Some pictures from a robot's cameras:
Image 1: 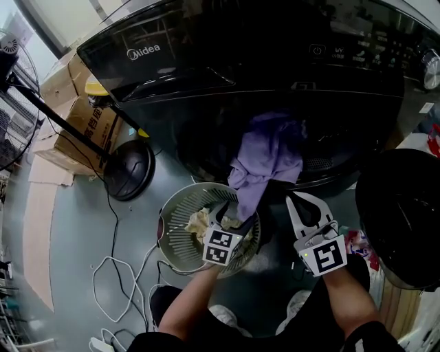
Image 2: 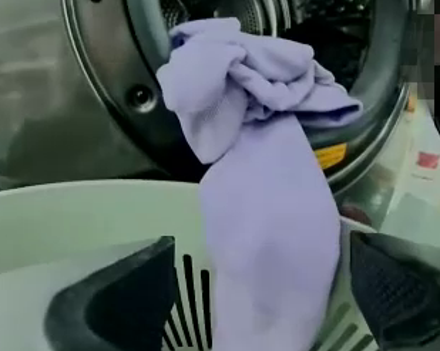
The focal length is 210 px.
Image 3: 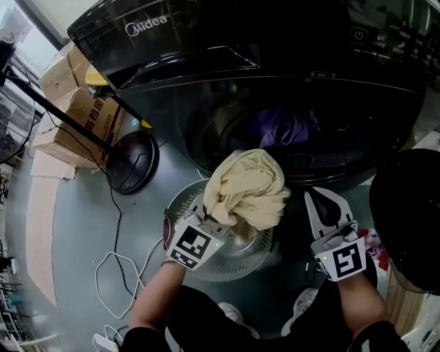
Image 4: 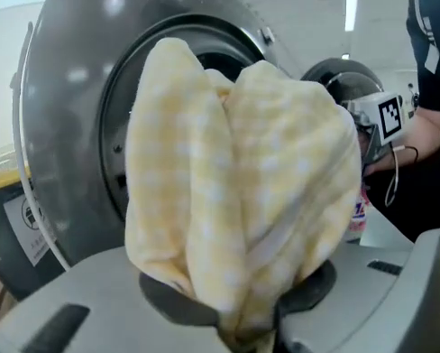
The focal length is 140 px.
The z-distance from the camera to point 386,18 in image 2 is 23.4 centimetres.
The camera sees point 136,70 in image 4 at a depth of 10.7 centimetres.
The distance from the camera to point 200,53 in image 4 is 15.5 centimetres.
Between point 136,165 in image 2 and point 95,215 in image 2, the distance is 4.4 centimetres.
